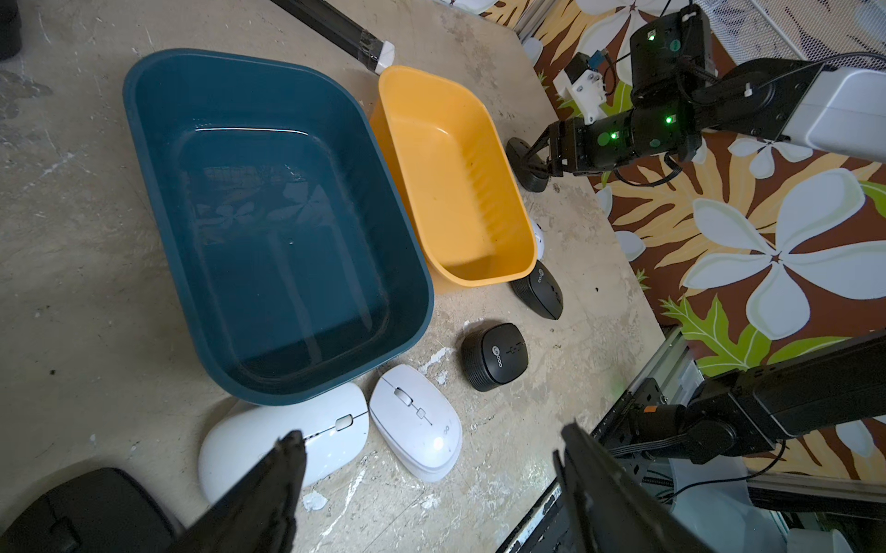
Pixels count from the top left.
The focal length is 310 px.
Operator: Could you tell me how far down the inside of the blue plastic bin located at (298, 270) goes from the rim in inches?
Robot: 2.4
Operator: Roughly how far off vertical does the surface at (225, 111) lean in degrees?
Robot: 12
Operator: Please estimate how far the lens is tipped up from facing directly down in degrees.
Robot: 39
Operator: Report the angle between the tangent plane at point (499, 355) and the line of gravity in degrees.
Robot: 87
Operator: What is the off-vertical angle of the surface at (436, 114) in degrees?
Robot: 8
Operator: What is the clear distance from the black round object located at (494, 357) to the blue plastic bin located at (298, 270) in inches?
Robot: 2.9
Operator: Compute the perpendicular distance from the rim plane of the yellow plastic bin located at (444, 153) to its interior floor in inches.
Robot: 2.4
